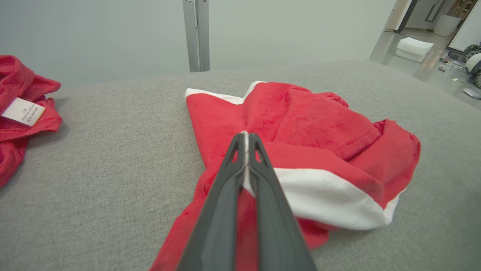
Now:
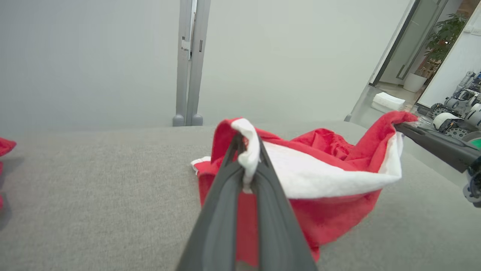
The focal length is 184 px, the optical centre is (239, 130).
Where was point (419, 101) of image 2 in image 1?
[451, 44]
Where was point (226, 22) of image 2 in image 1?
out of view
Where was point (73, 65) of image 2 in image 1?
[90, 29]
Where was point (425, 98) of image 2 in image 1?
[457, 41]
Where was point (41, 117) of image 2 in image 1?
[72, 83]
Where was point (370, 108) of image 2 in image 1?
[394, 56]
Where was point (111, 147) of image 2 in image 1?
[137, 86]
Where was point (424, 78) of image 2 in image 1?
[458, 19]
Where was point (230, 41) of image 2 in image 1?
out of view
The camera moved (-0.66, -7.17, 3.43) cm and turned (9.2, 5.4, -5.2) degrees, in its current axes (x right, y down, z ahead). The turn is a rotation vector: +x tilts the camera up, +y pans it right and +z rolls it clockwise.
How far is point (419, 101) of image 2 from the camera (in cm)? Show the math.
In image 1: (451, 44)
Lens distortion: too large to triangulate
Depth by eye ~ 313.5 cm
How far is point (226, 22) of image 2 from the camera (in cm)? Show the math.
In image 1: out of view, so can't triangulate
Depth by eye ~ 56.1 cm
